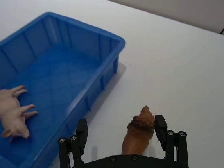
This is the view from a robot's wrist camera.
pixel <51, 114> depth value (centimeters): 26.8
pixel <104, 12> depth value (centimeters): 45.4
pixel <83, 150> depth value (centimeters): 14.7
